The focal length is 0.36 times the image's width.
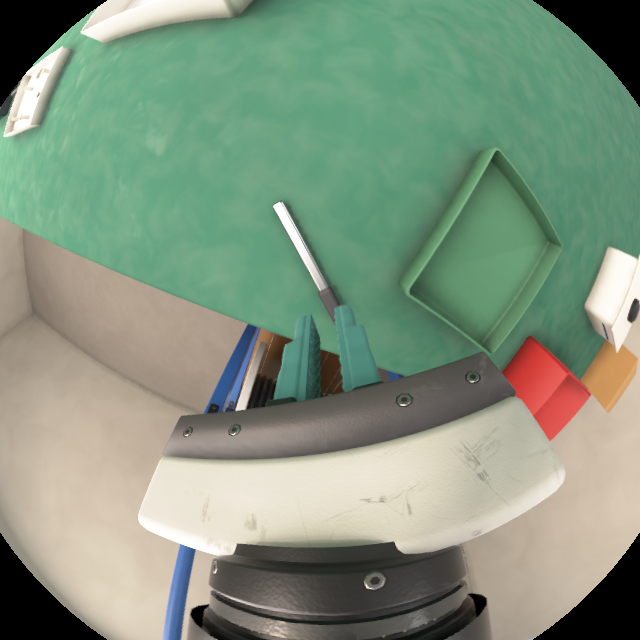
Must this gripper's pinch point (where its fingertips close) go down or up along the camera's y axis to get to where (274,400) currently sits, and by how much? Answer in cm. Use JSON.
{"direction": "down", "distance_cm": 2.8}

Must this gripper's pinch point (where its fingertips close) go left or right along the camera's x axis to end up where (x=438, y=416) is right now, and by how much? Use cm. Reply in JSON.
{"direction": "right", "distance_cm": 2.4}

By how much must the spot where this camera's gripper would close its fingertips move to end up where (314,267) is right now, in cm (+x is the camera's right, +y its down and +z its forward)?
(-1.1, -6.1, 10.3)

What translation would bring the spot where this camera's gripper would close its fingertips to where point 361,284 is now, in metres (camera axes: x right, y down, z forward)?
(0.045, -0.045, 0.121)

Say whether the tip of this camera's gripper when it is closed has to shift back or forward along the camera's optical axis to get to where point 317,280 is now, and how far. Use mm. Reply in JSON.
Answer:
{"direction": "forward", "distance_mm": 110}

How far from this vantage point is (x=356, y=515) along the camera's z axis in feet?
0.108

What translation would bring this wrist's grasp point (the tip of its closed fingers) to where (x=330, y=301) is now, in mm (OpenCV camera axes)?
(8, -24, 119)

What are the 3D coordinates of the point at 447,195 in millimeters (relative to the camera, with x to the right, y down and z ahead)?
(151, -148, 218)

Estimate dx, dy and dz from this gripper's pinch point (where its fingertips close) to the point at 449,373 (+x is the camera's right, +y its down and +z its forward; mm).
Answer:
(32, 13, -95)

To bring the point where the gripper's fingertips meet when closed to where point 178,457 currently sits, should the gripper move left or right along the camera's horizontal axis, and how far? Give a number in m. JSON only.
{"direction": "left", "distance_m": 0.050}

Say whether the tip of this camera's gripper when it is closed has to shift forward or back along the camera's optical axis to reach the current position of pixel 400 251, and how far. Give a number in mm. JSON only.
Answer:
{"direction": "forward", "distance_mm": 101}

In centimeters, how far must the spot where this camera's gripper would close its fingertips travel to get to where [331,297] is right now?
12.1

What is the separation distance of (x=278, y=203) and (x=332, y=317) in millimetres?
147

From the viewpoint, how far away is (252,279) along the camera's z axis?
27.0cm

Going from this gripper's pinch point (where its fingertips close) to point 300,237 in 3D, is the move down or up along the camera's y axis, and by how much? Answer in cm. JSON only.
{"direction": "up", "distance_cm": 9.2}

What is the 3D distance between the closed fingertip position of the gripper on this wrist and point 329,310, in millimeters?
126

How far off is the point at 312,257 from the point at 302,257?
1.1 centimetres

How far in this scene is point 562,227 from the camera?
21.4 cm

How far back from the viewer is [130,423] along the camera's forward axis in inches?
44.21
